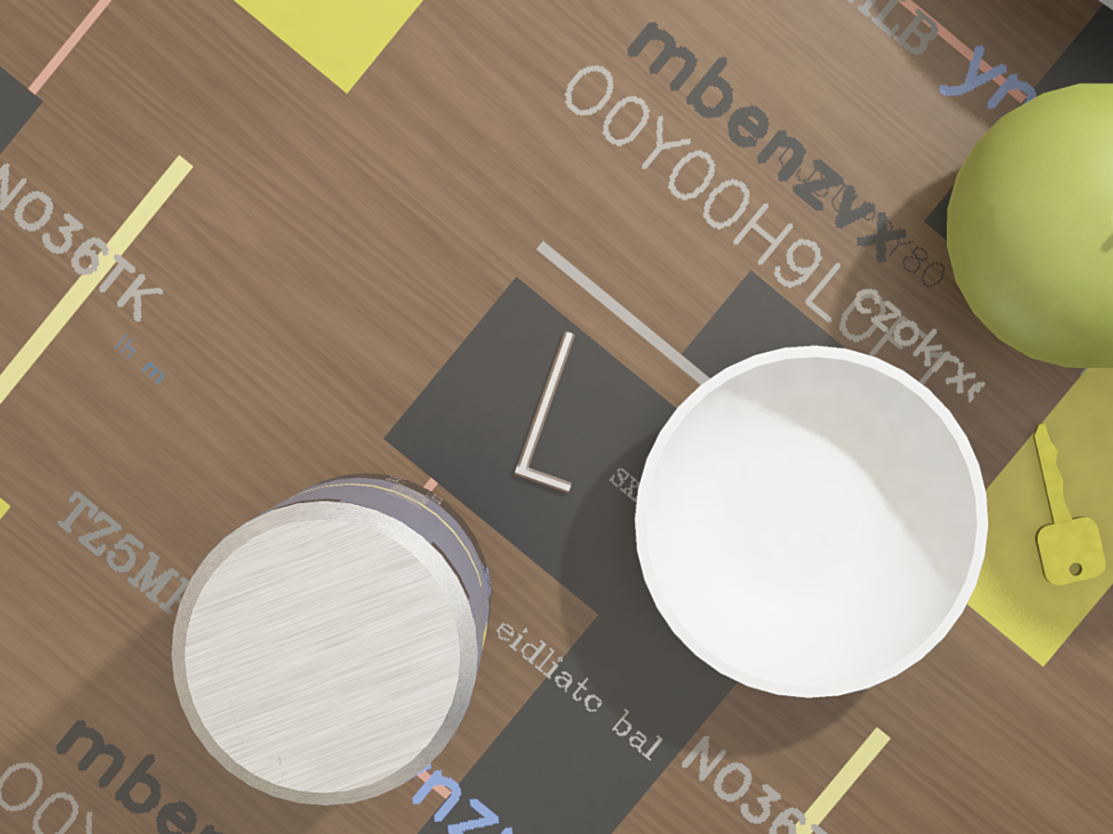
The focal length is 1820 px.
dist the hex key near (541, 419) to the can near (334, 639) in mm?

~128 millimetres

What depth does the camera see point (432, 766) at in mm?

Roughly 547 millimetres from the viewpoint.

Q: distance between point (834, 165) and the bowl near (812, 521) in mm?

Around 106 millimetres.

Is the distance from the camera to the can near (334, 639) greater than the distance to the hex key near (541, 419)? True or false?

false

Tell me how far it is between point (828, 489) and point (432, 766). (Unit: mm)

Best guess: 145 millimetres.

